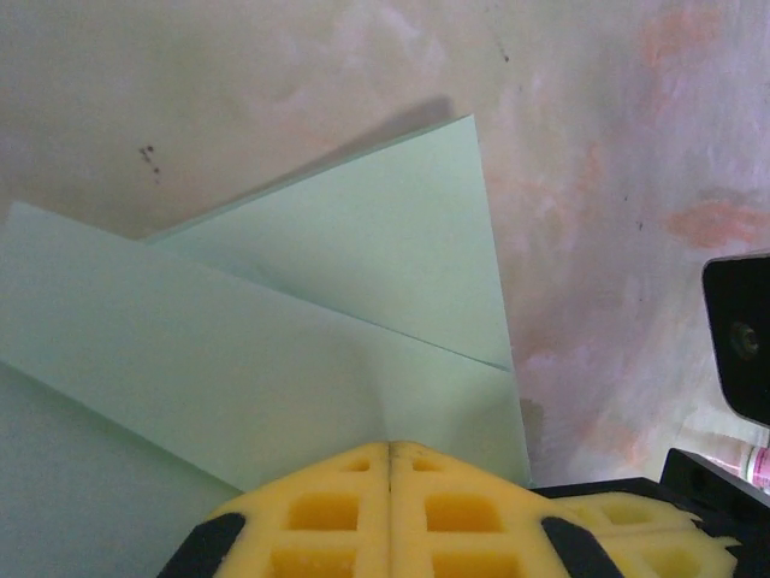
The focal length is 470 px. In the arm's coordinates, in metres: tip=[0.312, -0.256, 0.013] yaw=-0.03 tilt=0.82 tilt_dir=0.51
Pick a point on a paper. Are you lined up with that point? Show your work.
Paper: at (249, 379)
Going straight down, the gripper lands at: (390, 436)
Error right in the picture ≈ -0.031 m
Error up in the picture ≈ 0.018 m
Picture right, in the arm's axes = (cos(yaw), sin(yaw)) = (cos(-0.03), sin(-0.03)) = (1.000, -0.030)
Picture up, in the arm's axes = (-sin(yaw), cos(yaw)) = (0.030, 1.000)
Move = error right · picture right + error up · picture up = -0.031 · (1.000, -0.030) + 0.018 · (0.030, 1.000) = (-0.030, 0.019) m
Target = tip + move = (0.312, -0.256) + (-0.030, 0.019) = (0.282, -0.237) m
Length of the move = √((-0.030)² + 0.019²) = 0.036 m
Lined up (within 0.02 m)? 0.036 ≥ 0.02, so no
